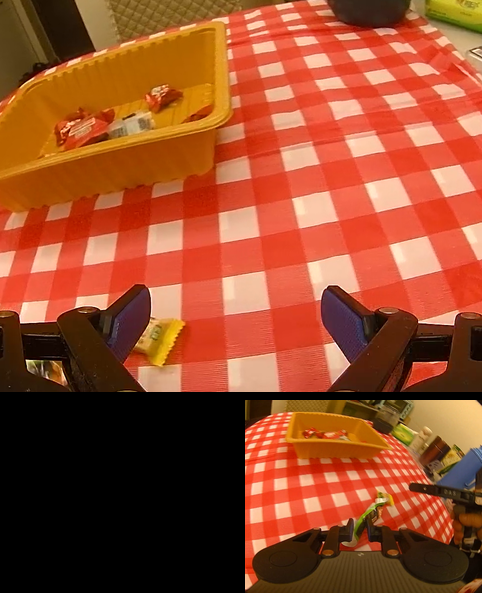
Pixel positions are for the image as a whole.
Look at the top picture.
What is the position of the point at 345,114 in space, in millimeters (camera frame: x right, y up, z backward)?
(96, 74, -328)

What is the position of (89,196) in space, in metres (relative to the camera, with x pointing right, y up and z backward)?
(-0.138, 0.000, -0.322)

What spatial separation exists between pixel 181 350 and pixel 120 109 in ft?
1.038

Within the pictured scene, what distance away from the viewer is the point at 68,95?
428 mm

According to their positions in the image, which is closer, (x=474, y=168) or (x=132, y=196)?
(x=474, y=168)

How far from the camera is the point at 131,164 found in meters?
0.287

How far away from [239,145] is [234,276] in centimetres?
13.1

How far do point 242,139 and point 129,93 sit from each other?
0.182m

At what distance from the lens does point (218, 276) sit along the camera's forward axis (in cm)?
24.1

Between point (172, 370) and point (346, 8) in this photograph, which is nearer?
point (172, 370)

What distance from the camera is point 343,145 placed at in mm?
301

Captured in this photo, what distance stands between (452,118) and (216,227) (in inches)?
9.16

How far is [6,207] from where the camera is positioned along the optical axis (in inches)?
12.78

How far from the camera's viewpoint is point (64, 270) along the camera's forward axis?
0.891 ft

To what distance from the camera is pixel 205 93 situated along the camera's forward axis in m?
0.410

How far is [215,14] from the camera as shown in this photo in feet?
3.625

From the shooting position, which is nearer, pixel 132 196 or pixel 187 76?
pixel 132 196
